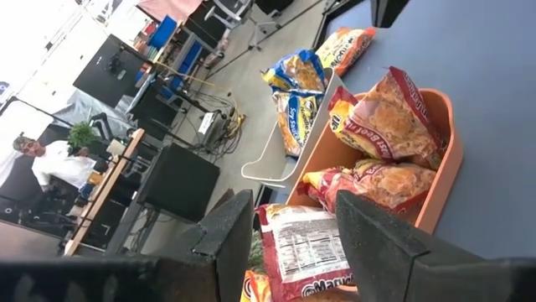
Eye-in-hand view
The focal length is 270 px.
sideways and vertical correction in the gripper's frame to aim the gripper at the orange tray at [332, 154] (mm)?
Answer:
right 68 mm, then down 66 mm
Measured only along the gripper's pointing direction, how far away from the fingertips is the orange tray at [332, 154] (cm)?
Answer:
about 23.2 cm
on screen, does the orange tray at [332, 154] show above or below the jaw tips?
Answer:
above
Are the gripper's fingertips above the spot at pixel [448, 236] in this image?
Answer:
yes
